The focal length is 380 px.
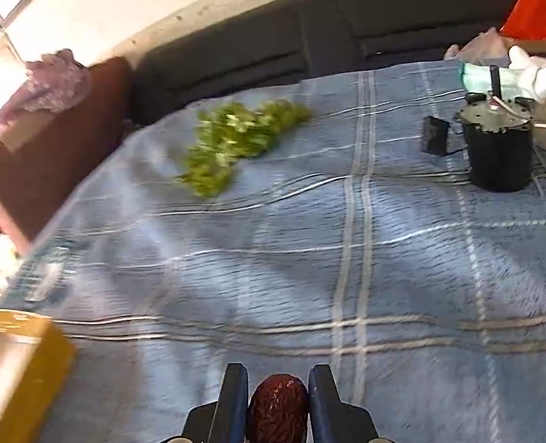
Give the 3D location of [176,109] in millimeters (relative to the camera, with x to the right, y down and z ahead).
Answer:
(-420, -504, 1582)

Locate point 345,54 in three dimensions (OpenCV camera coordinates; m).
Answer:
(0.254, -0.607, 1.244)

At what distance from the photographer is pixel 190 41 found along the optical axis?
1.470 metres

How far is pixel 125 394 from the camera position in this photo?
232 mm

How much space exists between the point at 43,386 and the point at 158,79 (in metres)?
1.580

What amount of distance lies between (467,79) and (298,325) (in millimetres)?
247

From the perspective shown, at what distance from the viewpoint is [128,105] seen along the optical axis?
5.501 ft

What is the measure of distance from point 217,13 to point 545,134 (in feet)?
5.268

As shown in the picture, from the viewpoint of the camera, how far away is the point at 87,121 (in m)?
1.477

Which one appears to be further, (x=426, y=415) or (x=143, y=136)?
(x=143, y=136)

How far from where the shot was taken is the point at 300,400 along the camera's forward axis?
0.105 metres

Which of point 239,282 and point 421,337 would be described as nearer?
point 421,337

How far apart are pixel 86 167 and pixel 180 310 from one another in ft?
4.742

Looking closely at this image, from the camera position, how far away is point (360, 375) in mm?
185

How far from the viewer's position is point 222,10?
1.499 m

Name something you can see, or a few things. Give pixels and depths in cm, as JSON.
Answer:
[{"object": "wrinkled red date", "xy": [277, 422], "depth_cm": 9.9}, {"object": "black canister", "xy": [500, 149], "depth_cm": 23.1}]

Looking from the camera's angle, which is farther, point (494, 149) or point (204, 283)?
point (204, 283)

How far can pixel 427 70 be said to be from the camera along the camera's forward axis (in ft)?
1.465
